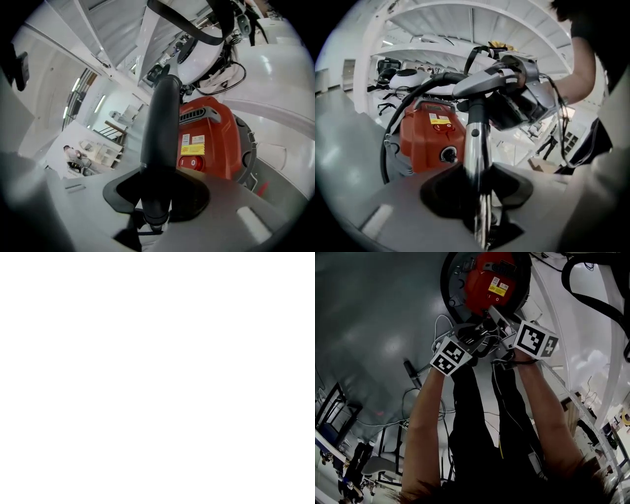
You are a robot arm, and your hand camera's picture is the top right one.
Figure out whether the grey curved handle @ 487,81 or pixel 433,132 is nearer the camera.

the grey curved handle @ 487,81

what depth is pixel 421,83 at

19.6 in

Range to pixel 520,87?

4.1 in

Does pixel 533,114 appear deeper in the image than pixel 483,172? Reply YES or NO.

YES

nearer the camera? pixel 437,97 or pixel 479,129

pixel 479,129

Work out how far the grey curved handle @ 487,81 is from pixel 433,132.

5.8 in

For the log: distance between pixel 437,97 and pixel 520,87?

18.2 in

